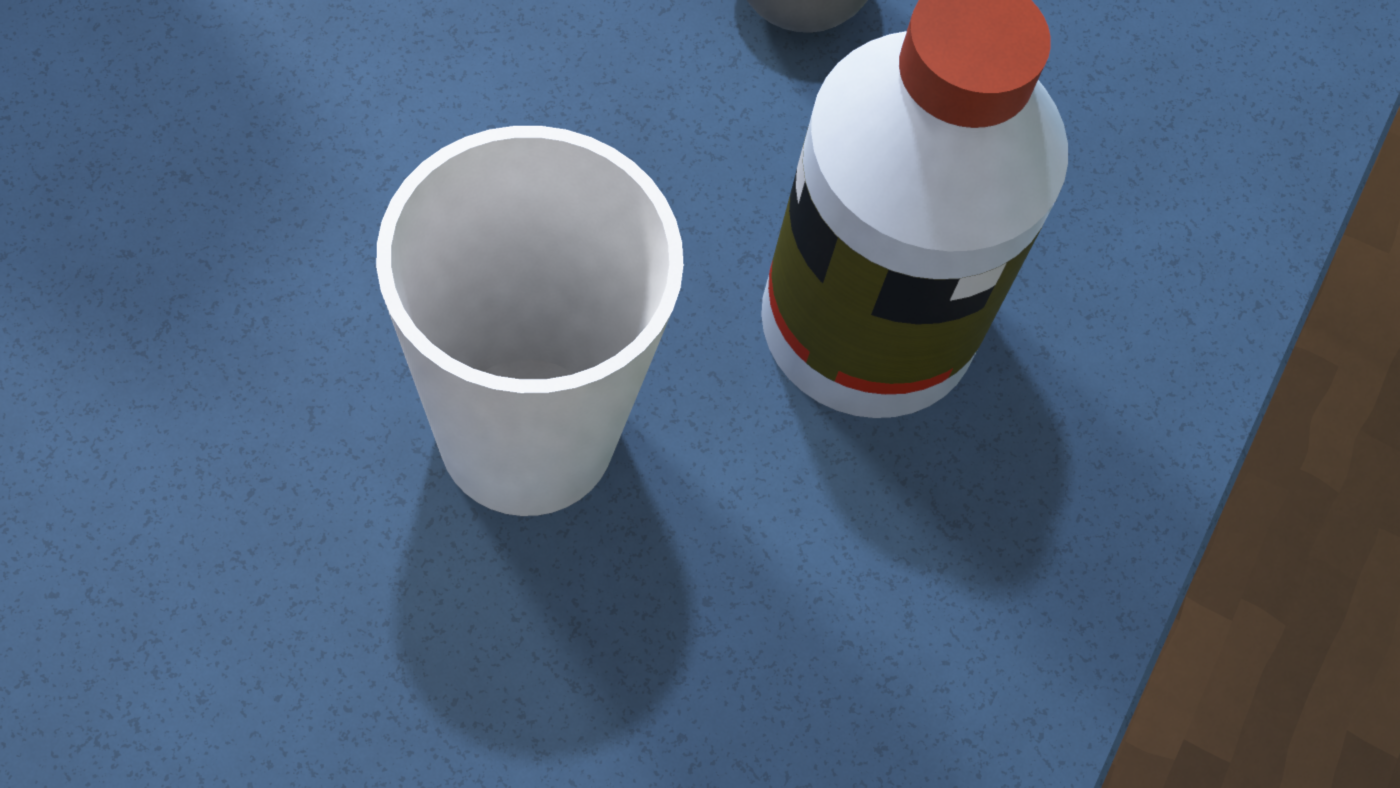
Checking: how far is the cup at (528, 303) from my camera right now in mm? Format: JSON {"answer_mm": 459}
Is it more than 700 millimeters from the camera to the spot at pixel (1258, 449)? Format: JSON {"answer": true}
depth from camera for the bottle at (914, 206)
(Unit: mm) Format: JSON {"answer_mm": 402}
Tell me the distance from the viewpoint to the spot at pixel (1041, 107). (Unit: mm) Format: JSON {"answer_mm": 406}
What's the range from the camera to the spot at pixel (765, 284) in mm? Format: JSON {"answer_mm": 502}
